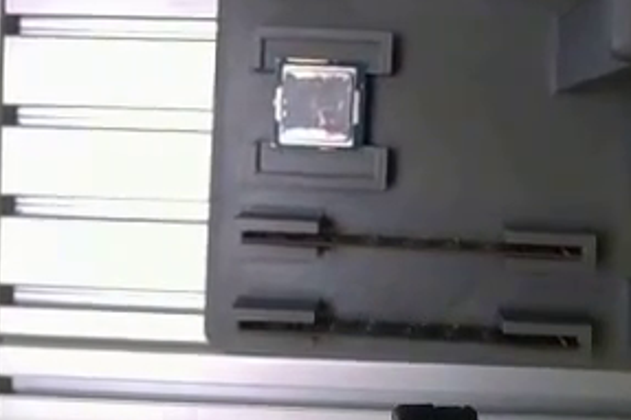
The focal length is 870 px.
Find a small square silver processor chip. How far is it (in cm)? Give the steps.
Location: (317, 91)
Edges: (275, 105), (361, 105)
Apparent size = 361 - 275 = 86 px
Real size: about 3.5 cm
Distance from the camera = focal length * real size / apparent size = 870 * 3.5 / 86 = 35.4 cm
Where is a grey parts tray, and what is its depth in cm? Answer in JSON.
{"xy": [484, 231], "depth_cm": 36.4}
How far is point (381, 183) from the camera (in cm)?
35.6
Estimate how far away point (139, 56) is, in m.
0.374
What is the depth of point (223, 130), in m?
0.366
